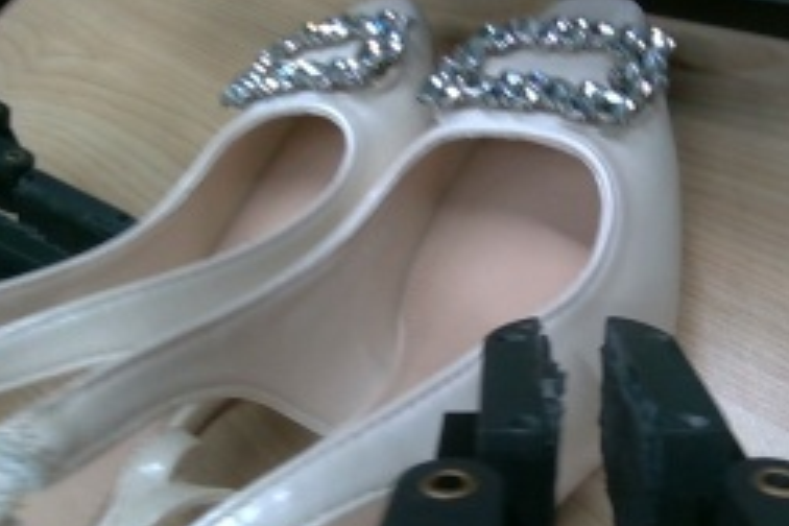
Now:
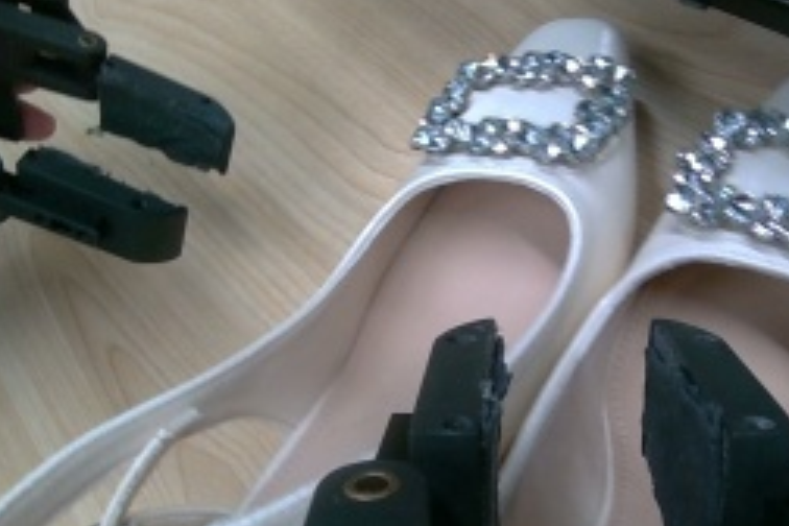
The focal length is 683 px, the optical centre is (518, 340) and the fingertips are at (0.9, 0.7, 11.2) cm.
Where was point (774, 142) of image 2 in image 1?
[522, 44]
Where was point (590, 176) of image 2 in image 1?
[368, 101]
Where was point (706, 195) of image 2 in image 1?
[452, 83]
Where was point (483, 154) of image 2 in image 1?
[276, 96]
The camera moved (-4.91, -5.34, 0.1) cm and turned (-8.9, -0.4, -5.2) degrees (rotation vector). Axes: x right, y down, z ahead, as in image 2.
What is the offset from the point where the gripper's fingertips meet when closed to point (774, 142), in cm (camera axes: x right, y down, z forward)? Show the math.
Same point in image 1: (522, 44)
Lens distortion: small
With the camera's turn undone = (522, 44) rotated by (8.9, 0.4, 5.2) degrees = (562, -90)
Disparity in y = -90 - 142 = -232 px
Pixels from centre = -90 - 340 = -430 px
Depth = (focal length * move down - pixels from centre * move ahead) / disparity = (683 * (-5.34) - (-430) * 0.1) / (-232) = (-3647.22 - (-43)) / (-232) = -3604.22 / (-232) = 15.5 cm
Right of the camera = (x - centre x) * depth / focal length = (774 - 518) * 15.5 / 683 = 5.8 cm
Down from the camera = (y - centre y) * depth / focal length = (142 - 340) * 15.5 / 683 = -4.5 cm
From the fingertips = (right, down, depth) - fingertips = (5.8, -4.5, 15.5) - (0.9, 0.7, 11.2) = (4.9, -5.2, 4.3) cm
Is that point where the fingertips would close? no
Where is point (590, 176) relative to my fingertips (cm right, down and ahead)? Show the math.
Same point in image 1: (368, 101)
Lens distortion: small
With the camera's turn undone = (368, 101) rotated by (8.9, 0.4, 5.2) degrees = (391, -39)
Disparity in y = -39 - 176 = -215 px
Pixels from centre = -39 - 340 = -379 px
Depth = (focal length * move down - pixels from centre * move ahead) / disparity = (683 * (-5.34) - (-379) * 0.1) / (-215) = (-3647.22 - (-37.9)) / (-215) = -3609.32 / (-215) = 16.8 cm
Right of the camera = (x - centre x) * depth / focal length = (590 - 518) * 16.8 / 683 = 1.8 cm
Down from the camera = (y - centre y) * depth / focal length = (176 - 340) * 16.8 / 683 = -4.0 cm
From the fingertips = (right, down, depth) - fingertips = (1.8, -4.0, 16.8) - (0.9, 0.7, 11.2) = (0.9, -4.7, 5.6) cm
Is that point where the fingertips would close? no
